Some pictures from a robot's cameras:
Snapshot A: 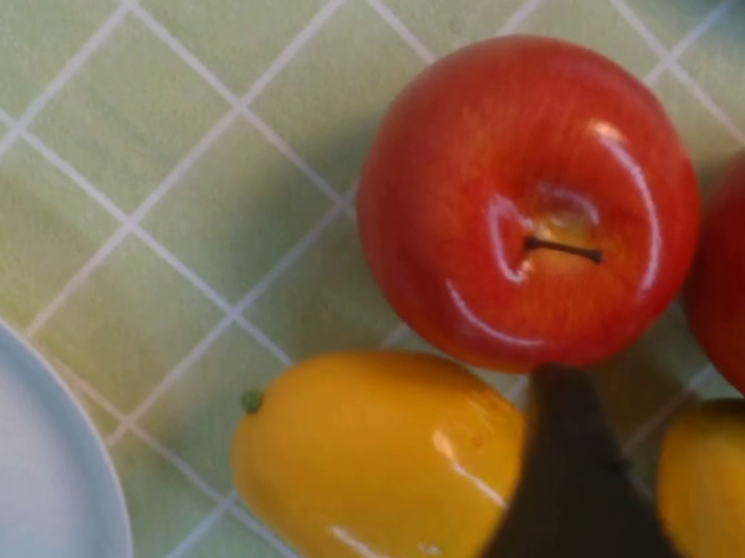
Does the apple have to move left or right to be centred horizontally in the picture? left
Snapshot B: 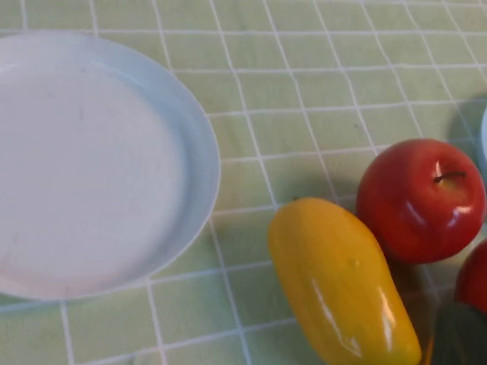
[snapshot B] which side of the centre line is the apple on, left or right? right
